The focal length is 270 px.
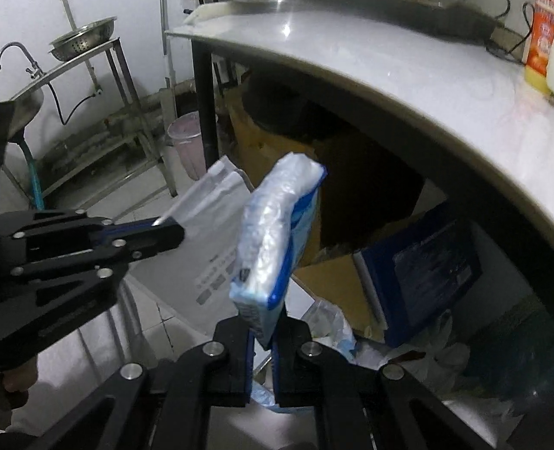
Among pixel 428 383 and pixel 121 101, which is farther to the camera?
pixel 121 101

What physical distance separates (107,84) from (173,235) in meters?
1.50

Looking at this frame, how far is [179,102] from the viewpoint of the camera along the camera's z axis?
4.542 ft

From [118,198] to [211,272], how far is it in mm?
1259

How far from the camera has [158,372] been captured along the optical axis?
0.07 metres

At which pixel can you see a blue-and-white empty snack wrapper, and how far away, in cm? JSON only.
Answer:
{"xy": [278, 232], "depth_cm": 6.5}

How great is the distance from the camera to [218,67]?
101.1 cm

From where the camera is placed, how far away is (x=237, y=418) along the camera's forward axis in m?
0.58

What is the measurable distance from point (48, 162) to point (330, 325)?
68.63 inches

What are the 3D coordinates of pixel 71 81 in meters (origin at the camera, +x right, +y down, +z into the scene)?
(-1.102, -0.795, 0.954)

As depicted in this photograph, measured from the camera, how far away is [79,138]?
3.931 ft

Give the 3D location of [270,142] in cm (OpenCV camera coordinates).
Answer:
(-1.3, -19.4, 59.9)

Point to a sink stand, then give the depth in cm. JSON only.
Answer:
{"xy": [78, 60], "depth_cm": 53.5}

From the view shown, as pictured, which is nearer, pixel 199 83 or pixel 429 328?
pixel 429 328

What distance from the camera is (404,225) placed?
621 mm

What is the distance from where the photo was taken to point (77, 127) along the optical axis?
1.15 meters

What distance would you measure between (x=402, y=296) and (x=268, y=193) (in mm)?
393

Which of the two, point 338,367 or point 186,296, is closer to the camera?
point 338,367

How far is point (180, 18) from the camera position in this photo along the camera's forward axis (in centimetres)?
104.6
